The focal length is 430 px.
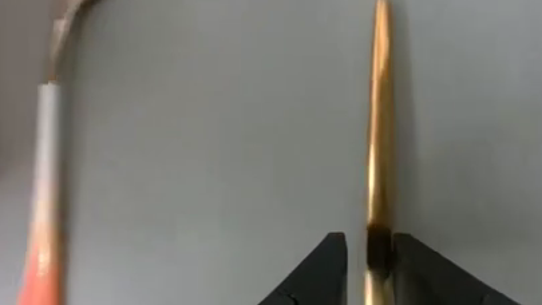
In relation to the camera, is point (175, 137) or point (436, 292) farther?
point (175, 137)

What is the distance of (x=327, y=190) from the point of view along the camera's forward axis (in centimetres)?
11.2

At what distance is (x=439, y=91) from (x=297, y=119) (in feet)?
0.12

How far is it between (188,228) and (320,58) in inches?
2.41

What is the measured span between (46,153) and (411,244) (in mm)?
111

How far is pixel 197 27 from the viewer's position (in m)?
0.12

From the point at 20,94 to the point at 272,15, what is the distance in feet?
0.27

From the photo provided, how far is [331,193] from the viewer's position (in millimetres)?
112

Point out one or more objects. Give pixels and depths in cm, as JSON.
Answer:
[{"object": "gold fork", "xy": [379, 131], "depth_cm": 10.4}]

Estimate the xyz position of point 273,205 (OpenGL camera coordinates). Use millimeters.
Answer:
(1, -14, -118)

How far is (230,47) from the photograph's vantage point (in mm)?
116

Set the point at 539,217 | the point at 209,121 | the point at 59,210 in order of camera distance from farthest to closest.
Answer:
the point at 59,210, the point at 209,121, the point at 539,217

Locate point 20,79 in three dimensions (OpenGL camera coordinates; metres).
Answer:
(-0.074, 0.022, -0.141)

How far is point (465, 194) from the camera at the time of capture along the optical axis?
10.0cm

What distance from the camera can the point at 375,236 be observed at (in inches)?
4.20

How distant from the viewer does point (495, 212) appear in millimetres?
98

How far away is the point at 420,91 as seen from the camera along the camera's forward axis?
10.1cm

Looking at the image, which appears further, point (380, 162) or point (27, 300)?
point (27, 300)
